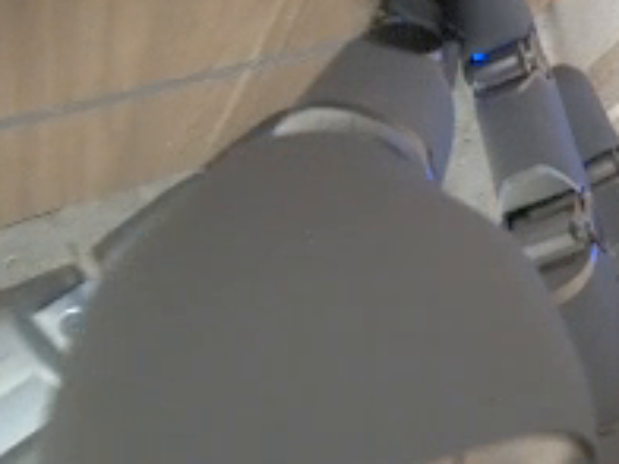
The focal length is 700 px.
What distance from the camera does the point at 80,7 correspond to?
1.461ft

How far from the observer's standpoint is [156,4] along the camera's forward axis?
468 mm

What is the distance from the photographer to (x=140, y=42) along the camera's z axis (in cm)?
51.1

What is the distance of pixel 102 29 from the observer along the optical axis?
1.567 ft

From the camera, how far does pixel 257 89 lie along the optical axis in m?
0.676

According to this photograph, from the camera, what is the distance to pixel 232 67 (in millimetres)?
605
